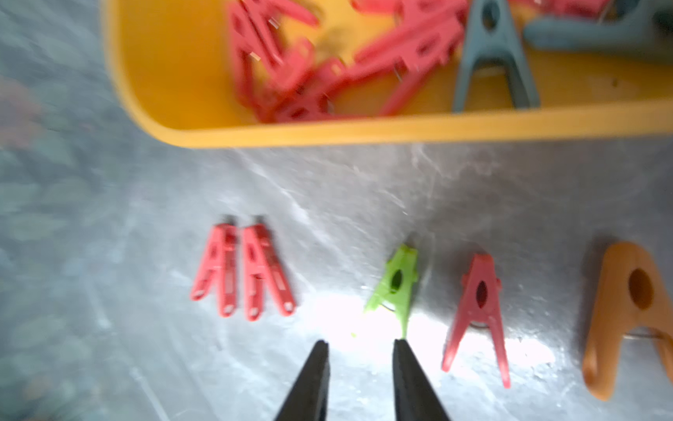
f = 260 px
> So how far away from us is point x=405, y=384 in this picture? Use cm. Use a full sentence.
Point x=405, y=384 lies at roughly 7.1 centimetres from the camera.
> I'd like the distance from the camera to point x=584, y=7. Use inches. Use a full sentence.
From where the picture was taken, point x=584, y=7 is about 3.7 inches away.
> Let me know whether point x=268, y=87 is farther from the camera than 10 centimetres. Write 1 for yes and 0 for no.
1
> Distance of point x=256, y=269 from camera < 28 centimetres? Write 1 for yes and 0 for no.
1
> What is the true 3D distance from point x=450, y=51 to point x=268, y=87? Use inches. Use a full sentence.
As the crow flies, point x=450, y=51 to point x=268, y=87 is 3.9 inches.
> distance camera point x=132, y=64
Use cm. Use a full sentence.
From the lens, point x=132, y=64 is about 11.4 centimetres away.
